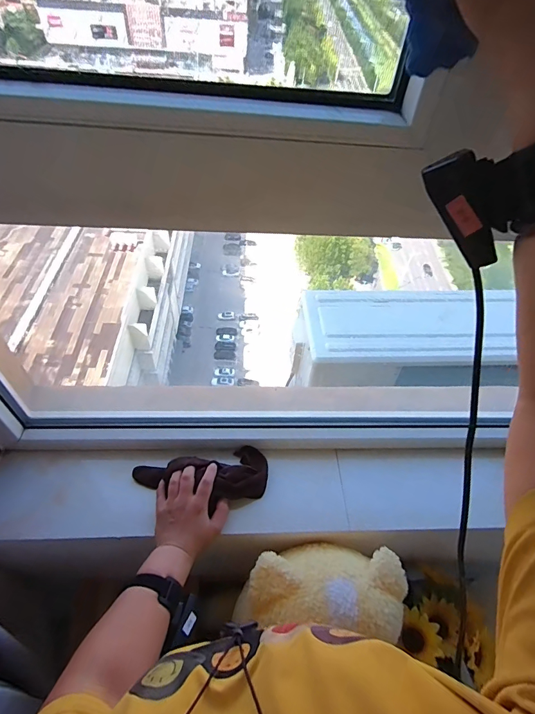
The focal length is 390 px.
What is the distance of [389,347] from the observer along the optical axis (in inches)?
36.37

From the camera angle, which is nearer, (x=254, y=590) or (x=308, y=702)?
(x=308, y=702)

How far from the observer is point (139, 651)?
401 mm

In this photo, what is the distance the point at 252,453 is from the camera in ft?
2.216

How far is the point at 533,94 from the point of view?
0.195 m

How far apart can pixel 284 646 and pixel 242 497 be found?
0.336m

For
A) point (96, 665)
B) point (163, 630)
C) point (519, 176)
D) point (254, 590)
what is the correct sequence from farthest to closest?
1. point (254, 590)
2. point (163, 630)
3. point (96, 665)
4. point (519, 176)

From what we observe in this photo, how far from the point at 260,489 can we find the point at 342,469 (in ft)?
0.643

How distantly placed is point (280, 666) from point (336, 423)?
0.452m

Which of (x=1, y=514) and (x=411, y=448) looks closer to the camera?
(x=1, y=514)

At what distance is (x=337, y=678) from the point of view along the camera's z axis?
0.233 m

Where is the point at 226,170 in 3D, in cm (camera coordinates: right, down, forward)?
(-3.6, -16.5, 34.3)

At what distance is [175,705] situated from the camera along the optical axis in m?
0.264

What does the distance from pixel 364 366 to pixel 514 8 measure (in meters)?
0.824

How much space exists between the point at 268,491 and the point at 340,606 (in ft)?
0.821

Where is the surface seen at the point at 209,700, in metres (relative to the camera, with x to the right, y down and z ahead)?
(-0.039, 0.235, 0.267)

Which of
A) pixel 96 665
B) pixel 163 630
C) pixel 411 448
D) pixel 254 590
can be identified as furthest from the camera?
pixel 411 448

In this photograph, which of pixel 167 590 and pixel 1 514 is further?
pixel 1 514

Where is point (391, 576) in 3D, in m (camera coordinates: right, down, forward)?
(0.180, 0.317, 0.564)

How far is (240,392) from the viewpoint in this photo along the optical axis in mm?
807

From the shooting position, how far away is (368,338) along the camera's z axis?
0.946m

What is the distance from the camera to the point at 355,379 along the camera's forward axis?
99.0cm

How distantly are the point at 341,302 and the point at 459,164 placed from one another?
2.680 feet
